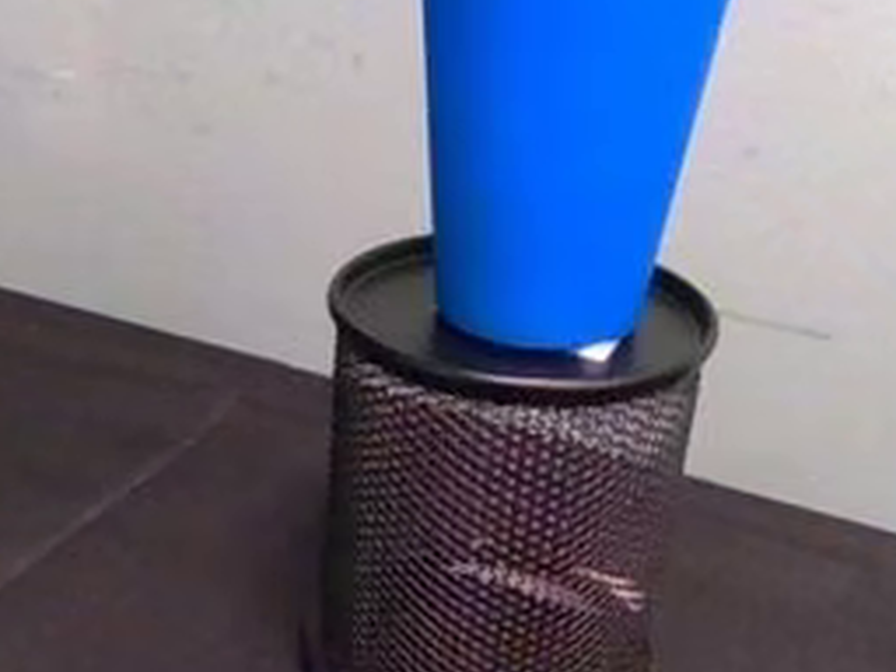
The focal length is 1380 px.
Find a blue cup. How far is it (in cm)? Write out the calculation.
Location: (575, 12)
Opposite edges: (428, 122), (691, 122)
Size in pixels = 691 − 428 = 263 px
Actual size ≈ 5.0 cm
Depth = focal length × actual size / size in pixels = 1380 × 5.0 / 263 = 26.2 cm
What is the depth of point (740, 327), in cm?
68.4
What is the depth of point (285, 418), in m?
0.464
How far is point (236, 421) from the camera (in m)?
0.460
